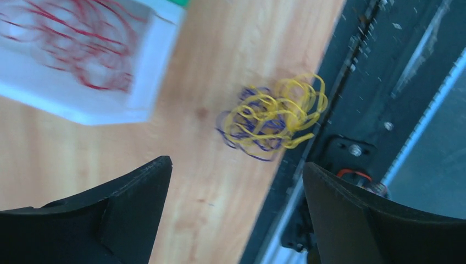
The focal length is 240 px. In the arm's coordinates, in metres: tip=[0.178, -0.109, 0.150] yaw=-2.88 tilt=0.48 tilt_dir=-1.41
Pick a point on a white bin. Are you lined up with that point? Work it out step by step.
White bin: at (45, 88)
Where the gripper would land: (232, 102)
Gap right in the image ≈ -0.163 m
Gap up in the image ≈ 0.031 m
Image right, in the arm's axes = (cos(yaw), sin(yaw)) = (cos(-2.88), sin(-2.88)) = (-0.966, -0.259)
Image up, in the arm's axes = (-sin(yaw), cos(yaw)) = (0.259, -0.966)
Move = gap right × image right + gap up × image up = -0.163 × (-0.966, -0.259) + 0.031 × (0.259, -0.966) = (0.165, 0.012) m
Target = tip + move = (0.178, -0.109) + (0.165, 0.012) = (0.343, -0.097) m
Distance to move = √(0.165² + 0.012²) = 0.165 m
Lined up (within 0.02 m)? 0.165 ≥ 0.02, so no
